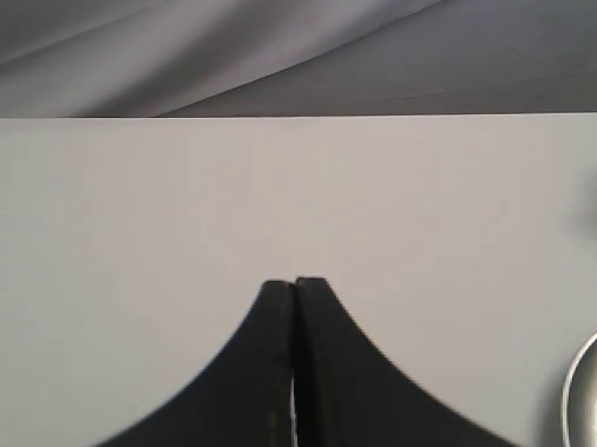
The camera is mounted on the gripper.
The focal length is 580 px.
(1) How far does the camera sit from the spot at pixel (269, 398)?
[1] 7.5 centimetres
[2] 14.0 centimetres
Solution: [1] 7.5 centimetres
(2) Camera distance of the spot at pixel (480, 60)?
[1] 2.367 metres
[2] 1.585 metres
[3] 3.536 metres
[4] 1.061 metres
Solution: [4] 1.061 metres
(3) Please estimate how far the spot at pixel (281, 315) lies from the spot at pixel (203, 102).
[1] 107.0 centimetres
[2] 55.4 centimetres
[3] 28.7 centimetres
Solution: [1] 107.0 centimetres
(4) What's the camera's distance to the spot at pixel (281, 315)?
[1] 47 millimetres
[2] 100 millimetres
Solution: [2] 100 millimetres
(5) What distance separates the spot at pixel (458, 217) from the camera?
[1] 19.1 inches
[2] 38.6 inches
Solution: [1] 19.1 inches
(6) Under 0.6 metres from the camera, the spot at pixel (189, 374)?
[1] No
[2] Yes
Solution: [2] Yes
